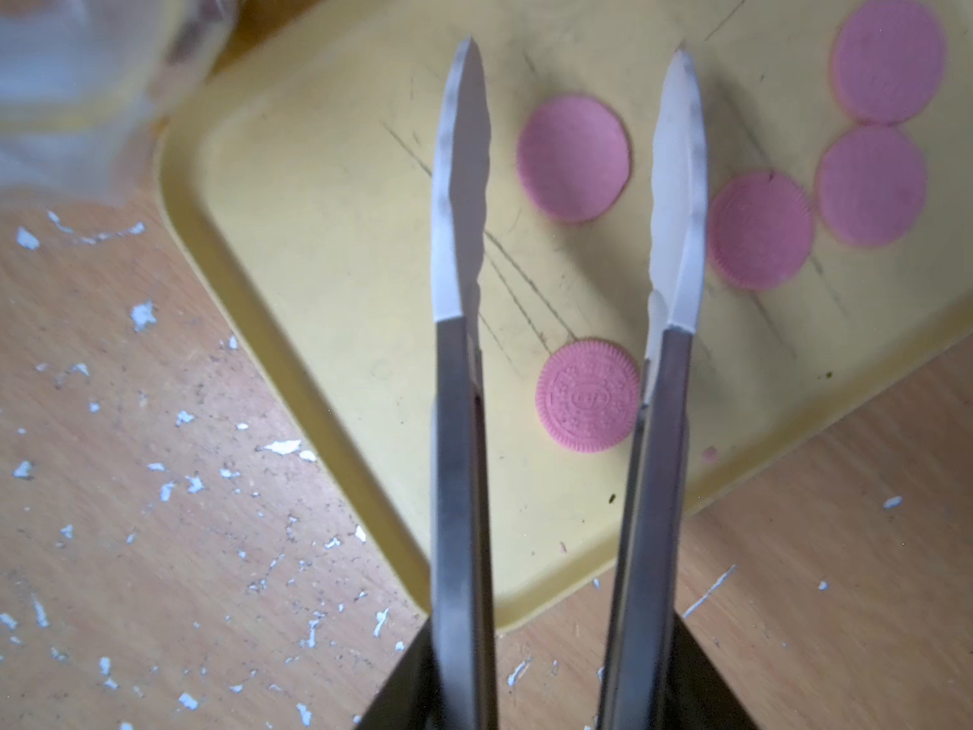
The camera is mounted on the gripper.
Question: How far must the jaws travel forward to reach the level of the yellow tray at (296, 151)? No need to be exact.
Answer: 0.12 metres.

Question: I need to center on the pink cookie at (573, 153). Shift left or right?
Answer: I'd say right.

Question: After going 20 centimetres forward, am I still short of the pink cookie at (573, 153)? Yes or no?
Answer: No.

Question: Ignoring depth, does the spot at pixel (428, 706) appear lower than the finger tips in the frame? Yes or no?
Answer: Yes.

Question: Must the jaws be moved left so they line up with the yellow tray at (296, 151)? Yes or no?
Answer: Yes.

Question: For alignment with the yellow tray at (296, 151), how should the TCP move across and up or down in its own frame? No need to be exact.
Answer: You'd move 0.09 metres left and 0.09 metres up.

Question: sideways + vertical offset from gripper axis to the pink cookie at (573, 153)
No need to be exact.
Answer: Move the gripper 0.01 metres right and 0.09 metres up.

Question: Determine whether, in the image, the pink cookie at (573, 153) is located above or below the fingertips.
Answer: The pink cookie at (573, 153) appears above the fingertips in the image.

